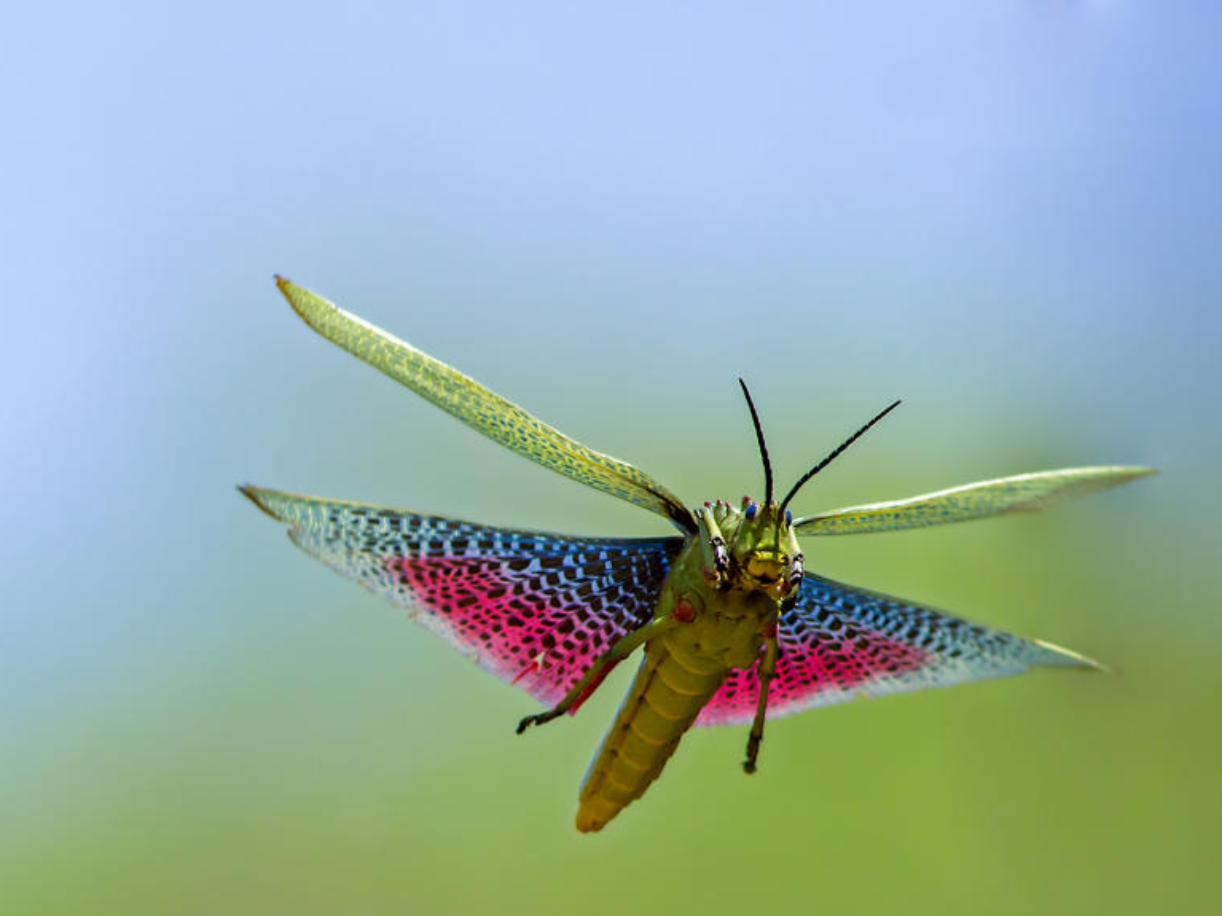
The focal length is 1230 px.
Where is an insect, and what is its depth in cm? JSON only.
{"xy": [661, 590], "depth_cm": 13.3}
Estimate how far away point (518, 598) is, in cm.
13.6
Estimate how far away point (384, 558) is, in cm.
12.7
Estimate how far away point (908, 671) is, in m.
0.149
